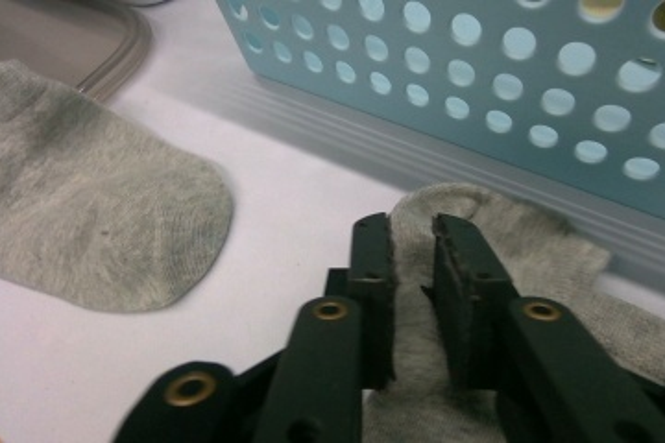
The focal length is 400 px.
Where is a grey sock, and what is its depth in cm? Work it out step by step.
Pixel: (108, 207)
Opposite edges: (37, 288), (121, 120)
Apparent size = sqrt((121 - 37)^2 + (288 - 120)^2) = 188 px
Physical size: about 7.5 cm
Depth = focal length * physical size / apparent size = 400 * 7.5 / 188 = 16.0 cm
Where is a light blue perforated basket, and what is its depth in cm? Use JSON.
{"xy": [617, 106], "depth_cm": 10.6}
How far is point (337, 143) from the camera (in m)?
0.162
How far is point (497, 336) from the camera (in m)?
0.072
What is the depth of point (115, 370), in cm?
12.5
